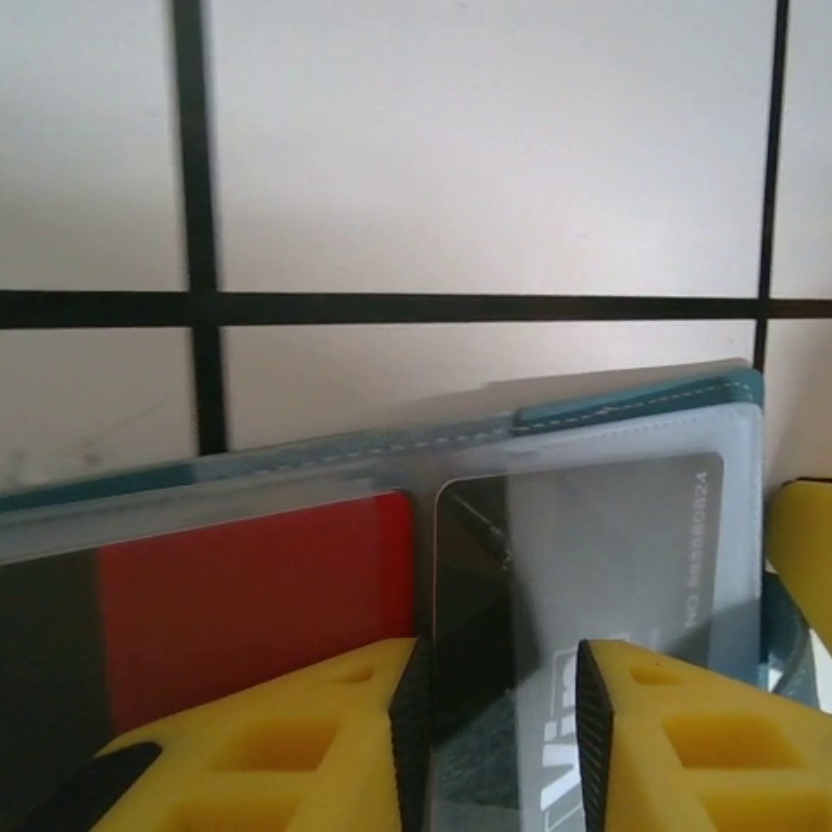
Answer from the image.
To swap the places of the dark card near (x=619, y=538) and the red card near (x=203, y=581), which way in the image must the dark card near (x=619, y=538) move, left or right?
Answer:
left
In image pixel coordinates, with x growing rightward, does the red card near (x=203, y=581) have a larger x value than the dark card near (x=619, y=538)?
Answer:
no
